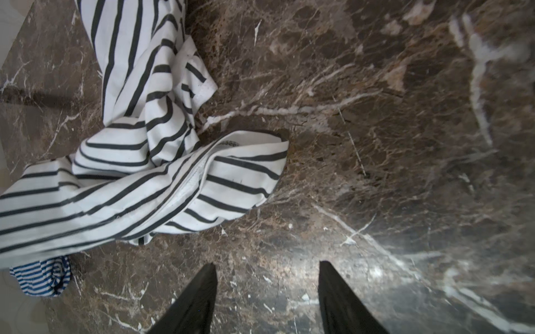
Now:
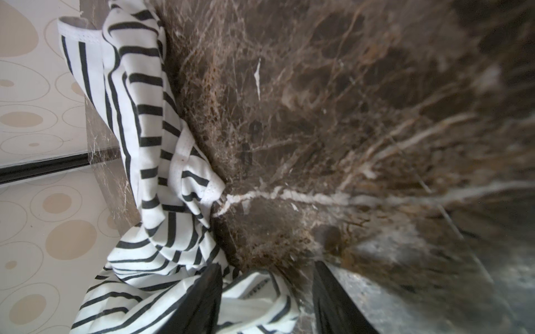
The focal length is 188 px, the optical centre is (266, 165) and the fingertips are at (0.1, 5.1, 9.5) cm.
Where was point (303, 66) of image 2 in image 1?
[286, 29]
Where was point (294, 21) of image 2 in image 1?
[286, 4]
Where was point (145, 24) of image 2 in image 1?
out of view
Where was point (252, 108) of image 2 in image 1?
[248, 50]
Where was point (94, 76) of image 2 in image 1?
out of view
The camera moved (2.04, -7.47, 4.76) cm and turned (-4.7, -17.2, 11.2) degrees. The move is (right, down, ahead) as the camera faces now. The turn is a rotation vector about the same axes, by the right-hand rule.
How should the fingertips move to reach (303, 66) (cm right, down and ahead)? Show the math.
Match in image 1: (286, 29)
Lens distortion: small, but non-square pixels can throw off triangulation
Estimated depth: about 8.1 cm
Right of the camera: about 1.6 cm
Down from the camera: about -4.0 cm
From the fingertips = (right, down, depth) - fingertips = (1.6, -4.0, 8.1) - (0.1, 5.1, 9.5) = (1.5, -9.1, -1.4) cm
Would closing now pinch that exact spot? no
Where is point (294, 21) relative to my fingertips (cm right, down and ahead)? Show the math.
Match in image 1: (286, 4)
Lens distortion: small, but non-square pixels can throw off triangulation
Estimated depth: about 7.8 cm
Right of the camera: about 1.2 cm
Down from the camera: about -5.6 cm
From the fingertips = (right, down, depth) - fingertips = (1.2, -5.6, 7.8) - (0.1, 5.1, 9.5) = (1.1, -10.7, -1.7) cm
Would closing now pinch that exact spot? no
